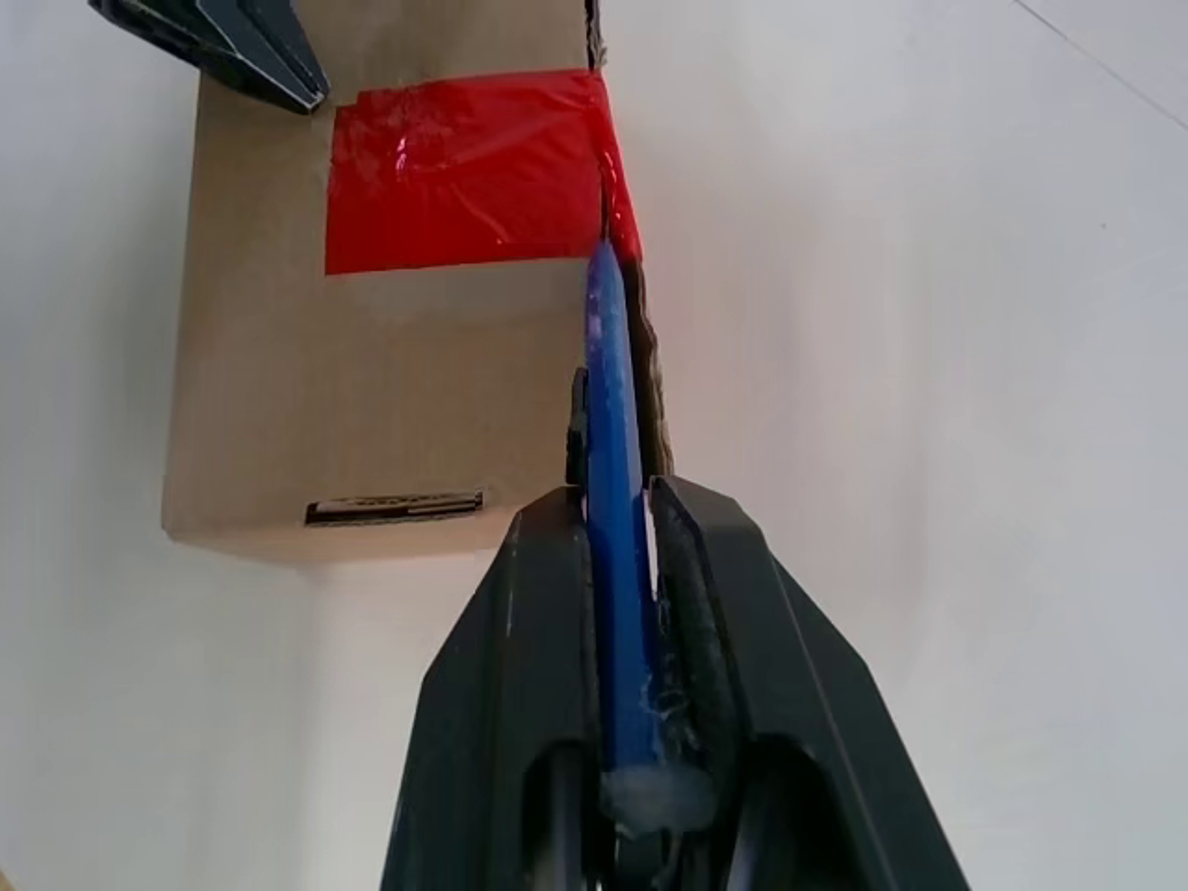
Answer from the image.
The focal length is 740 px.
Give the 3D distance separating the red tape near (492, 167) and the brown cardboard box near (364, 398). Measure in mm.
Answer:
53 millimeters.
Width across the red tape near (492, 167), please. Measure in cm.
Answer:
5.9 centimeters.
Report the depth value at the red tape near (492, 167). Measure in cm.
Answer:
14.8 centimeters.
